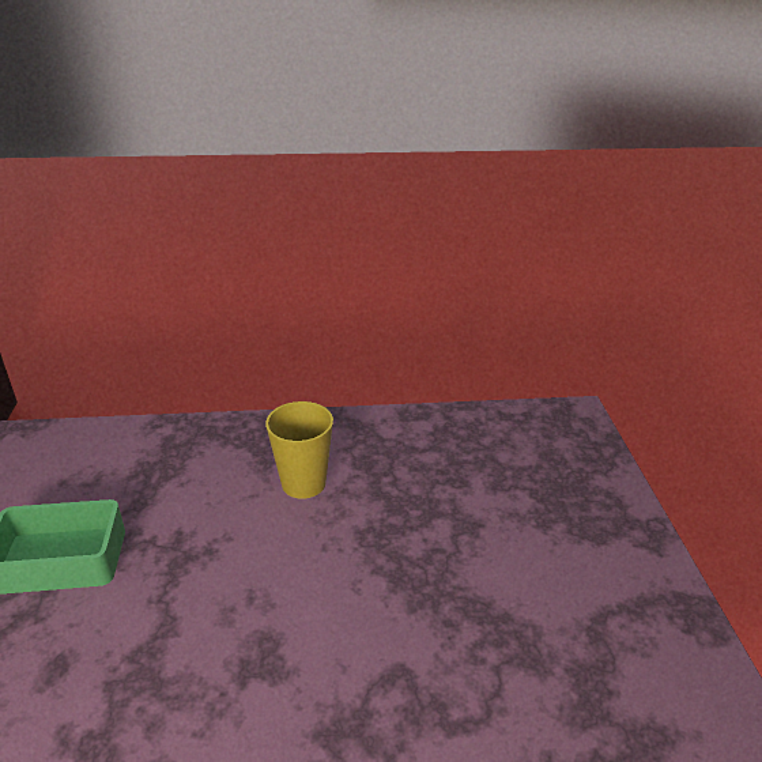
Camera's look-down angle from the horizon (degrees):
34°
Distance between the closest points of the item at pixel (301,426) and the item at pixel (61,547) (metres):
0.205 m
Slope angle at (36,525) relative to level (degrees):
90°
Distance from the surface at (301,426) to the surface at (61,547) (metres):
0.340 m
